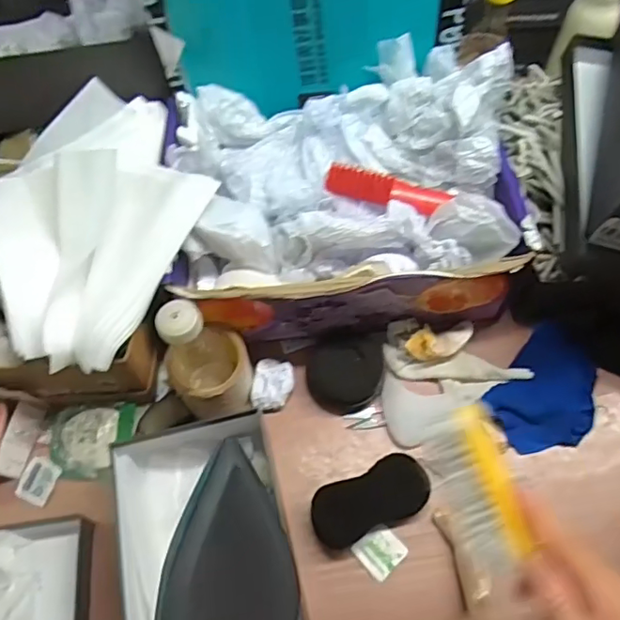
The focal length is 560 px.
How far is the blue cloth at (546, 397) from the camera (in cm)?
65.0
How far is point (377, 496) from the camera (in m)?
0.59
